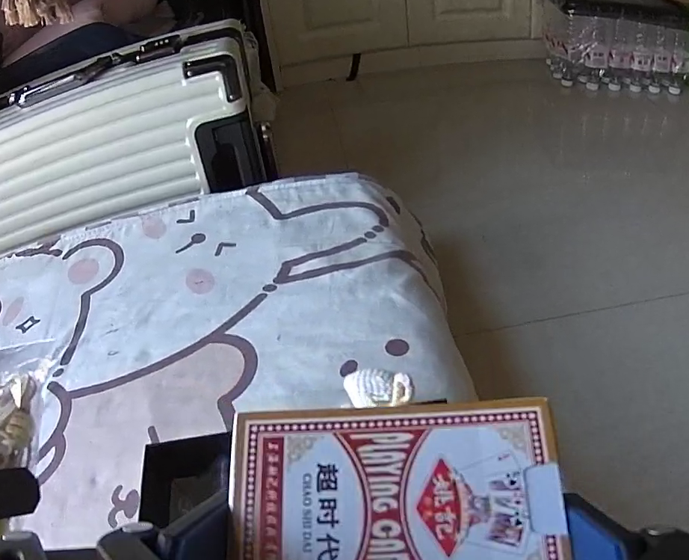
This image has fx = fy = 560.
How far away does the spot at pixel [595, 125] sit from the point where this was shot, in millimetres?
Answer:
around 1112 millimetres
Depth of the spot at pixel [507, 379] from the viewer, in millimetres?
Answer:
around 624 millimetres
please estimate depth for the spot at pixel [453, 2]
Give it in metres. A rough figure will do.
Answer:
around 1.33 metres
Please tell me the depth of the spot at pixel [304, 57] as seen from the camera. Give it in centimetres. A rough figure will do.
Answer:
around 140 centimetres
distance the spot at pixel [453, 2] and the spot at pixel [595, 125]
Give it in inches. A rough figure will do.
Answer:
around 21 inches
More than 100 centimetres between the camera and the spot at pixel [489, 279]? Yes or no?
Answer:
no
